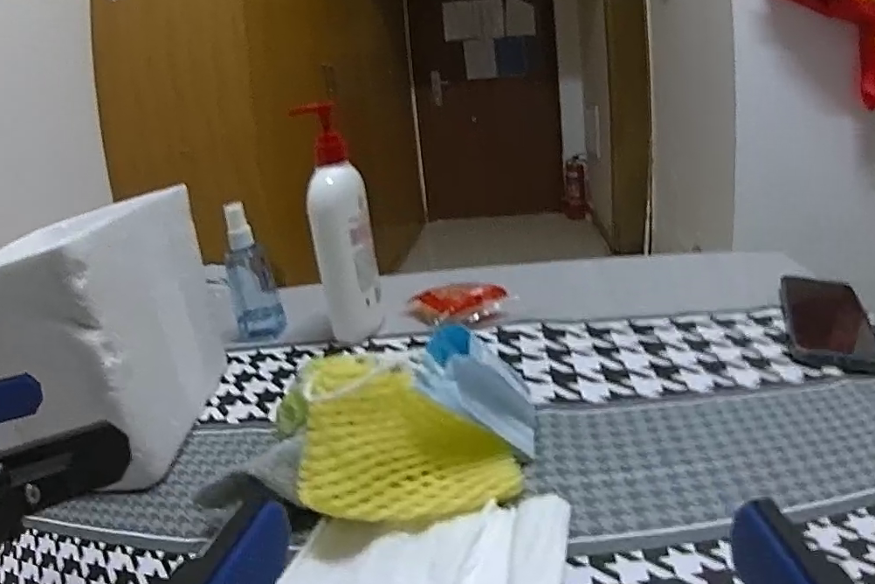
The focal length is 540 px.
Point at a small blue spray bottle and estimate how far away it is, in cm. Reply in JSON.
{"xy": [251, 285], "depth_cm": 44.5}
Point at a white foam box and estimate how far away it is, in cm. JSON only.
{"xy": [79, 329], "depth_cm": 22.2}
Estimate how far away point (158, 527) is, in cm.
24.5
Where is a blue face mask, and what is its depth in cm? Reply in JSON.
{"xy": [485, 395], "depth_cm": 26.3}
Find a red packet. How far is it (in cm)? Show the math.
Pixel: (459, 301)
Edges: (409, 306), (506, 300)
Span in the image = sqrt((506 - 409)^2 + (306 - 300)^2) = 97 px
True span: about 8.7 cm
Distance = focal length * true span / span in the image = 540 * 8.7 / 97 = 48.4 cm
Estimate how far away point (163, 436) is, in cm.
28.8
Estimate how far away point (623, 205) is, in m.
2.82
